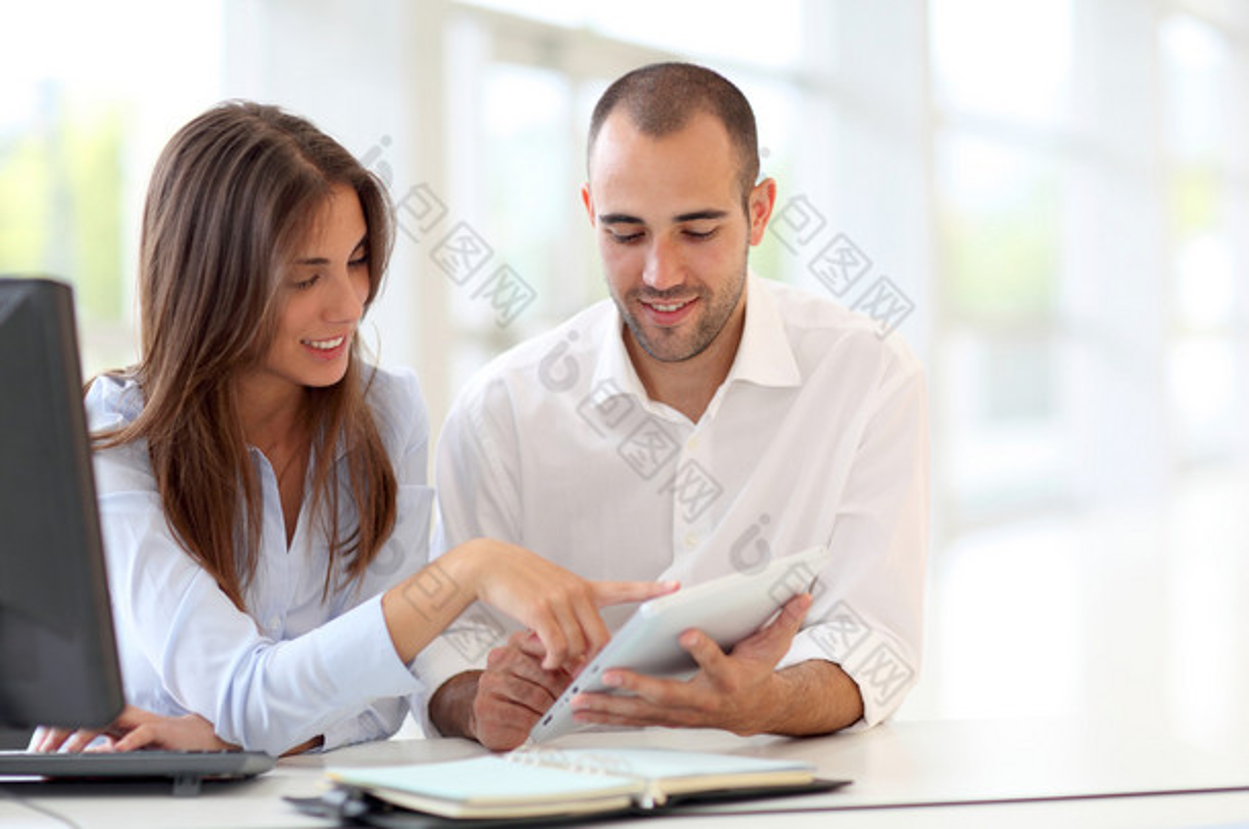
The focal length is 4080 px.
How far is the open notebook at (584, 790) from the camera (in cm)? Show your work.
Edges: (330, 784), (848, 784)
Actual size ≈ 34.3 cm
Size in pixels = 848 - 330 = 518 px
Depth = focal length · actual size / size in pixels = 4080 · 34.3 / 518 = 270.2 cm
